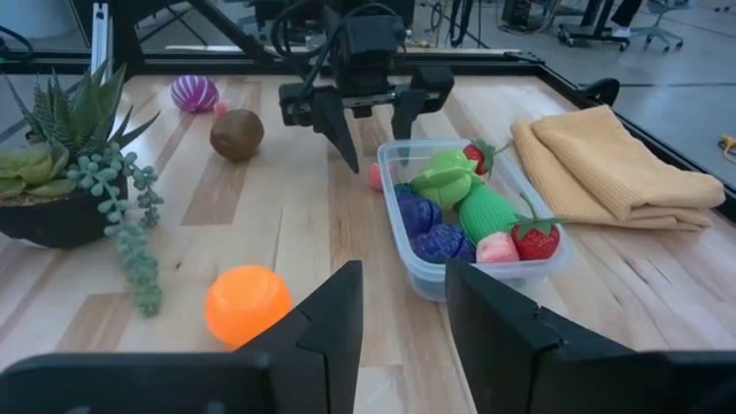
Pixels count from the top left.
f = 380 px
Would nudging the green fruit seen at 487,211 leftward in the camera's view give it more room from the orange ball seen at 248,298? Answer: no
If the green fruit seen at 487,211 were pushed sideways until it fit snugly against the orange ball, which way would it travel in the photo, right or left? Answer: left
